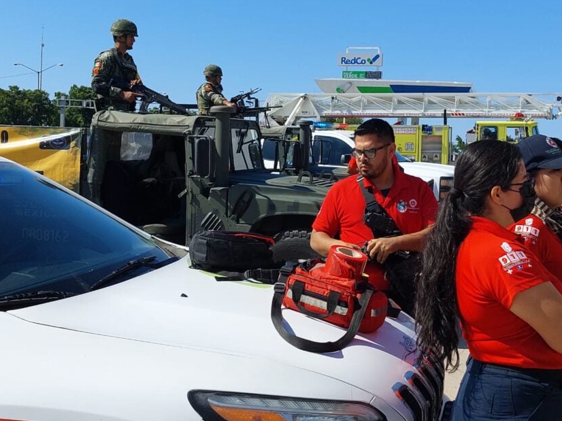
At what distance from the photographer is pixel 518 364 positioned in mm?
1794

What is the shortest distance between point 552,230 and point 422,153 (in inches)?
760

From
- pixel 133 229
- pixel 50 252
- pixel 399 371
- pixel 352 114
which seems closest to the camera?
pixel 399 371

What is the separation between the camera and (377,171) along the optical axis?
336 cm

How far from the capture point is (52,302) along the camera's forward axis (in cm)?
208

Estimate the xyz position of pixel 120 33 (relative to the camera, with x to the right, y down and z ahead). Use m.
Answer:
(-1.68, -1.85, 6.14)

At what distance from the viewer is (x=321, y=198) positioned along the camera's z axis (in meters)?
5.25

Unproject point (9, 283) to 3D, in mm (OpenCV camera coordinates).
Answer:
(-1009, 270, 2206)

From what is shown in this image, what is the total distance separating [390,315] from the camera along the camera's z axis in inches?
102

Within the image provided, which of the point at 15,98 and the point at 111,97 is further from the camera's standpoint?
the point at 15,98

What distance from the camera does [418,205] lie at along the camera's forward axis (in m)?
3.34

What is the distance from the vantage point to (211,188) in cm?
549

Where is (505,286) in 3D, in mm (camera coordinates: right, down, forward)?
(649, 220, 1706)

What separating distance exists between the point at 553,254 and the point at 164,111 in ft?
19.2

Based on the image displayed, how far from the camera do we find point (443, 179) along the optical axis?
27.3 feet

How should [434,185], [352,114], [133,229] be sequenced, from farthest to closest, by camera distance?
[352,114] → [434,185] → [133,229]

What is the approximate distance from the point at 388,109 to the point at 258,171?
62.8 feet

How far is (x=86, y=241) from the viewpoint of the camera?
2755mm

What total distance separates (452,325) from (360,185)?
1530 millimetres

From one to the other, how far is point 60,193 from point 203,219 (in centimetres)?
252

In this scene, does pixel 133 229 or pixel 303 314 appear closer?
pixel 303 314

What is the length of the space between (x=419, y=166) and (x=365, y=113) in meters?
14.7

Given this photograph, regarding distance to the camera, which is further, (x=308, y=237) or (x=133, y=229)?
(x=308, y=237)
